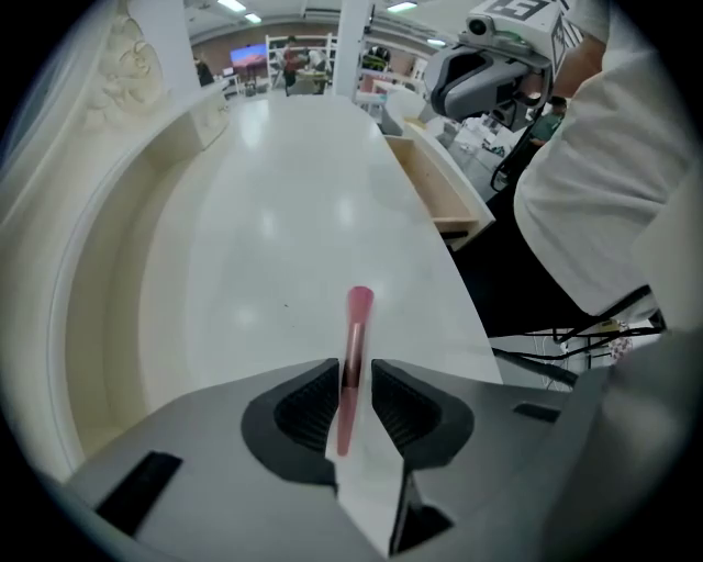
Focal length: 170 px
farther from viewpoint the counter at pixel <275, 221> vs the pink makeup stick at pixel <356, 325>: The counter
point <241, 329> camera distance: 11 cm
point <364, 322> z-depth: 12 cm
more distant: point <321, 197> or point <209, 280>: Point <321, 197>
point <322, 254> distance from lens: 14 cm
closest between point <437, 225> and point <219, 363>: Point <219, 363>
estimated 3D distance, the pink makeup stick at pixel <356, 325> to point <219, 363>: 11 cm
